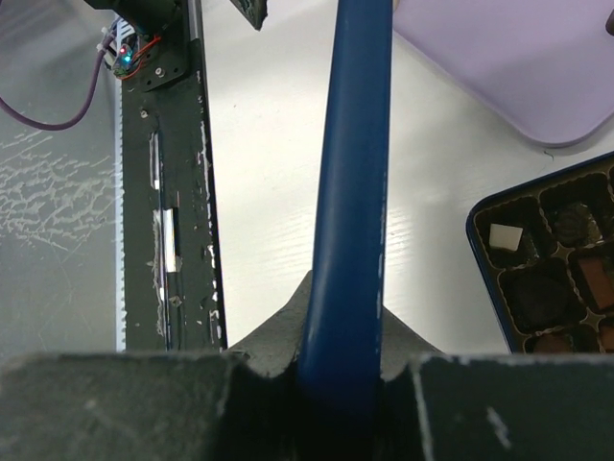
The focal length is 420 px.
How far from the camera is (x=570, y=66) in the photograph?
31.4cm

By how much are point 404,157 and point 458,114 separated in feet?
0.189

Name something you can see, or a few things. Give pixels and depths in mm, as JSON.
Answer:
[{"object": "lid", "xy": [353, 144], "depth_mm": 75}, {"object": "lilac tray", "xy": [510, 77], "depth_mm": 333}, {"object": "chocolate", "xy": [606, 280], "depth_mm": 254}]

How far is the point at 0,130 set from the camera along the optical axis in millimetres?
636

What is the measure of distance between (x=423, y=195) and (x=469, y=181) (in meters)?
0.039

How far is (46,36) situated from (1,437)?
779mm

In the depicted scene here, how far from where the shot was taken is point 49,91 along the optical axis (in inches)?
24.01

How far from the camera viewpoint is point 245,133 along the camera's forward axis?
0.442 m

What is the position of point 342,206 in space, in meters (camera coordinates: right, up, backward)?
(0.006, 0.004, -0.072)

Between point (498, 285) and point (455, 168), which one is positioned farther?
point (455, 168)

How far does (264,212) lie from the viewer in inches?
16.08

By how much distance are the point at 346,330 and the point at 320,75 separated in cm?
39.1

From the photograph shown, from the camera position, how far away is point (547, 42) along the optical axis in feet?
1.070

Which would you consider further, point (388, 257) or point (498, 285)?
point (388, 257)

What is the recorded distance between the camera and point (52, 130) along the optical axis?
1.907ft

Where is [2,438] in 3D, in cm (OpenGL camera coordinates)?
(-2.2, -1.5, -3.2)

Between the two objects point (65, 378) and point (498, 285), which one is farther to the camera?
point (498, 285)

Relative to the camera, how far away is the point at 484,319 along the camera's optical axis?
0.301 m
